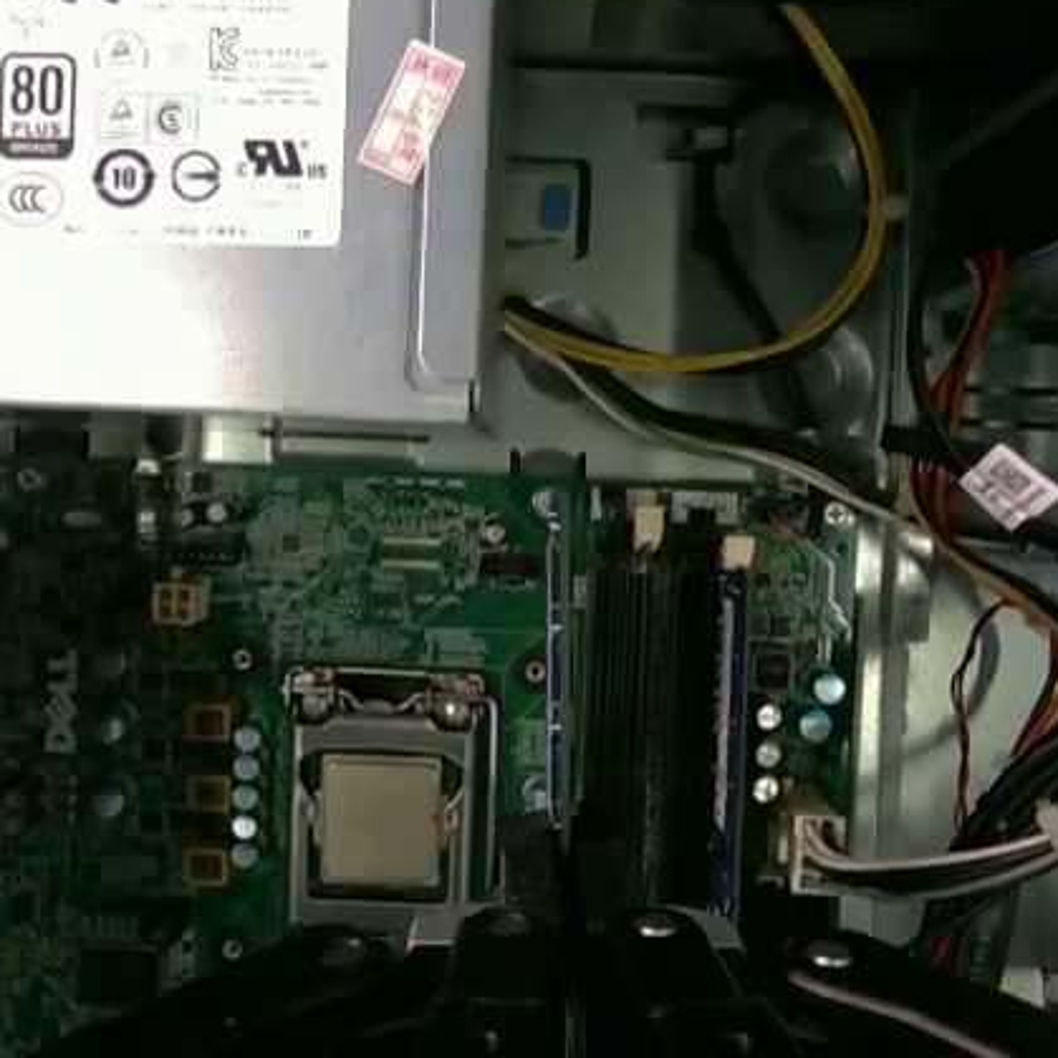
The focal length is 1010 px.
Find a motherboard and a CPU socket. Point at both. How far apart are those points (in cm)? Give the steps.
Motherboard: at (233, 705), depth ≈ 25.2 cm
CPU socket: at (395, 748), depth ≈ 24.9 cm
Difference in the image plane ≈ 4.2 cm
Depth difference = 25.2 - 24.9 = 0.3 cm
Straight-line distance = sqrt(difference in the image plane^2 + depth difference^2) = sqrt(4.2^2 + 0.3^2) = 4.2 cm
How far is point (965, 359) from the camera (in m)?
0.215
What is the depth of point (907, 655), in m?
0.259
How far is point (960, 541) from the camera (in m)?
0.234
